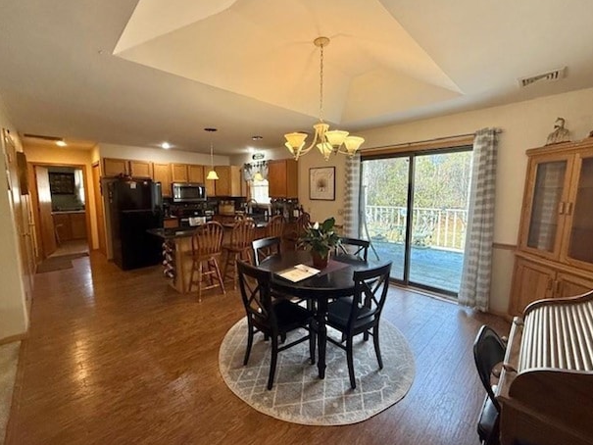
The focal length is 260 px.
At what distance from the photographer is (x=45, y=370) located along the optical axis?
7.19 ft

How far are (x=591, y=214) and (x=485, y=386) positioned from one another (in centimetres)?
227

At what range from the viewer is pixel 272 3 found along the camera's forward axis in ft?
6.75

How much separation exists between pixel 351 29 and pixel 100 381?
11.7 feet

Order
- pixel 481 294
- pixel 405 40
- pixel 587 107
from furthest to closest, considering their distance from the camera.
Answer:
pixel 481 294
pixel 587 107
pixel 405 40

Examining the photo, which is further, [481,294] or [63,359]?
[481,294]

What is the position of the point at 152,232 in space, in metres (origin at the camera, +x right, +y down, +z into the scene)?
(-2.17, 0.15, 3.95)

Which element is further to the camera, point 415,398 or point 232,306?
point 232,306

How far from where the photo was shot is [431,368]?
2.27 meters

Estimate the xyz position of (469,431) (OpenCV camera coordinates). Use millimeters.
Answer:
(1078, 1309, 1685)

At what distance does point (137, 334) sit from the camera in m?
2.73

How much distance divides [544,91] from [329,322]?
3.03 meters

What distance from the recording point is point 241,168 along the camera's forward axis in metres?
6.78

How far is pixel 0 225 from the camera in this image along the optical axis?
99.2 inches

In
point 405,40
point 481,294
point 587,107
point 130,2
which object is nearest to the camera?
point 130,2

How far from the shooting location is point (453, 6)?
1.64 m

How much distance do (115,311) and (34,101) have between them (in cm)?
248

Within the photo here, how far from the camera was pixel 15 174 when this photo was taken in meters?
3.18

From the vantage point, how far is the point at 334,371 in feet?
7.24

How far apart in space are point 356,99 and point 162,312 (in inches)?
145

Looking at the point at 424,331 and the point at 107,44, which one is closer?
the point at 107,44

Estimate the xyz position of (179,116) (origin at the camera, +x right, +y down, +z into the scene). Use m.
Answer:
(-1.49, -1.35, 3.32)

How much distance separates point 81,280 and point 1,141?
2647 millimetres
